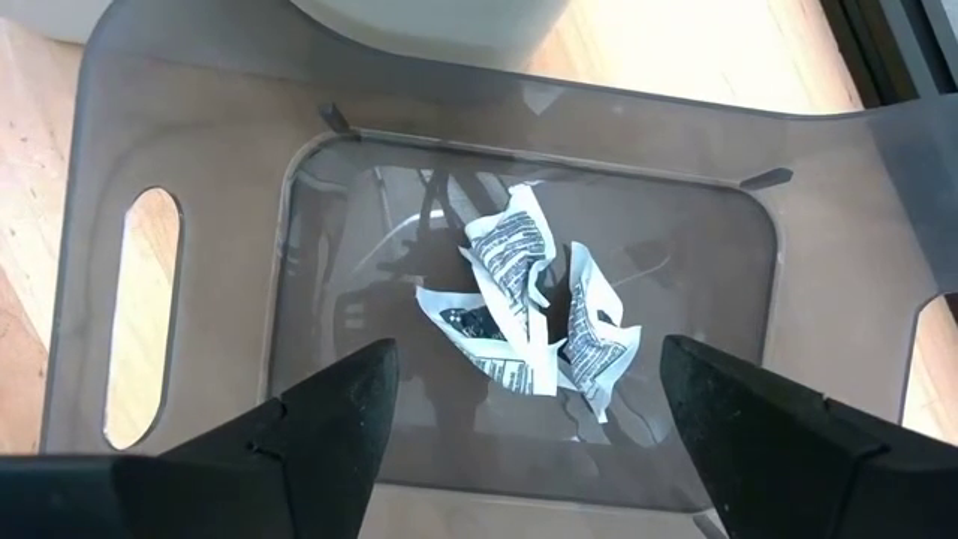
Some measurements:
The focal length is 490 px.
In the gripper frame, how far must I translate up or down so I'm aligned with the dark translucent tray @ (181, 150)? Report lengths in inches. Nudge it 1.7 inches up.
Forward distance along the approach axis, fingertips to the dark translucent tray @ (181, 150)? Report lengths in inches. About 0.7 inches.
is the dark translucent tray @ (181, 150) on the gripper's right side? Nope.
